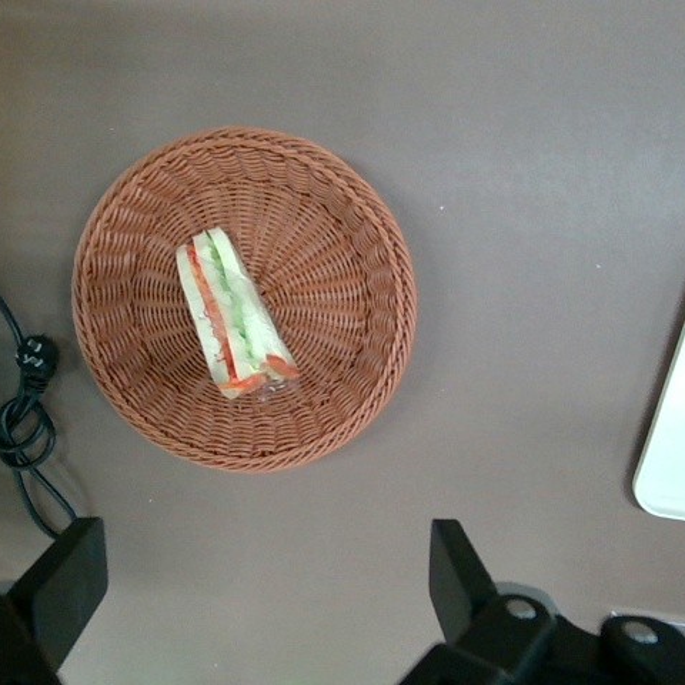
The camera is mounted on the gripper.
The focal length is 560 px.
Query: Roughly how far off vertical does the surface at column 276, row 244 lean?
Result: 86 degrees
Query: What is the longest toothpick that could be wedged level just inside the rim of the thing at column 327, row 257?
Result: 10.8 inches
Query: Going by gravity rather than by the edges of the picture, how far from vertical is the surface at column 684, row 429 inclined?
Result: 89 degrees
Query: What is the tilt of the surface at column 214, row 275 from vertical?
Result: 48 degrees
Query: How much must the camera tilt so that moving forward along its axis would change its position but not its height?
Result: 78 degrees
